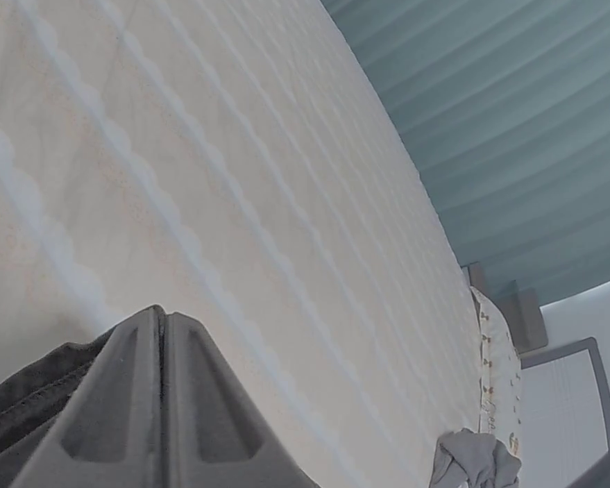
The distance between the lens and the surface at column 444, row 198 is 163 cm.
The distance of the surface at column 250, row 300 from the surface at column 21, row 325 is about 17 cm.
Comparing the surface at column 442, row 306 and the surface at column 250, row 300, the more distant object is the surface at column 442, row 306.
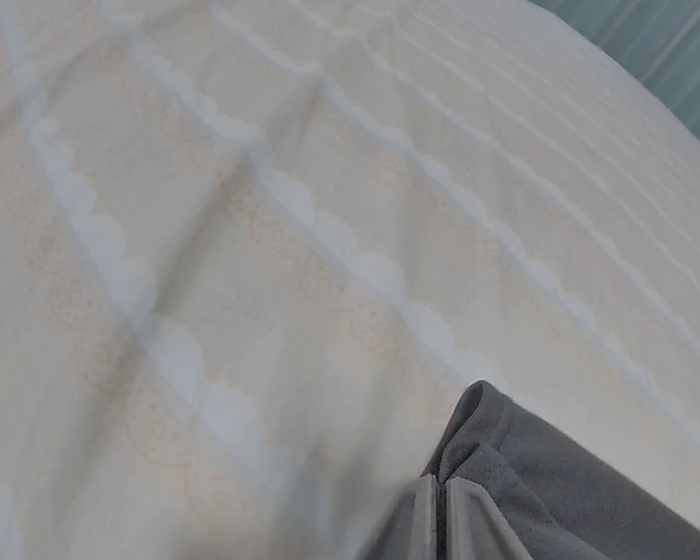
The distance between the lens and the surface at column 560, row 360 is 15 cm.
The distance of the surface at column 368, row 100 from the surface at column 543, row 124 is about 18 cm.
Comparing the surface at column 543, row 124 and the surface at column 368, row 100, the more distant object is the surface at column 543, row 124.
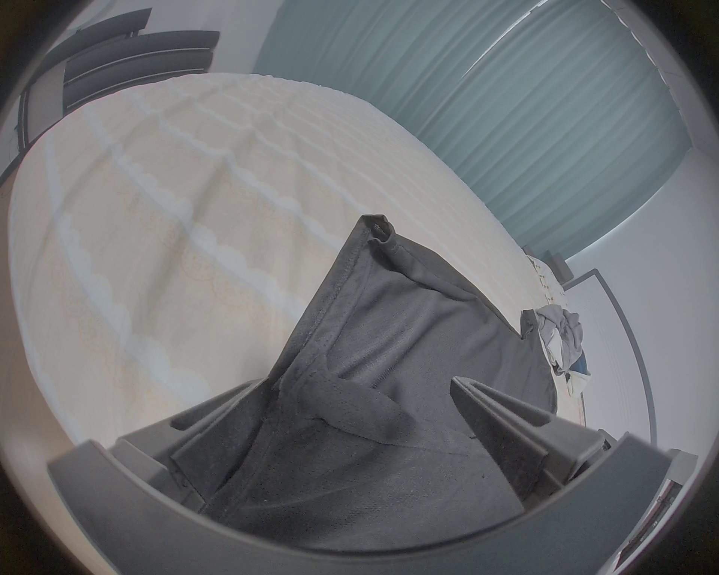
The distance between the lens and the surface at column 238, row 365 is 9 cm.
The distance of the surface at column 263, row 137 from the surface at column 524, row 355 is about 55 cm.
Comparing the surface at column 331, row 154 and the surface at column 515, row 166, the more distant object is the surface at column 515, row 166.
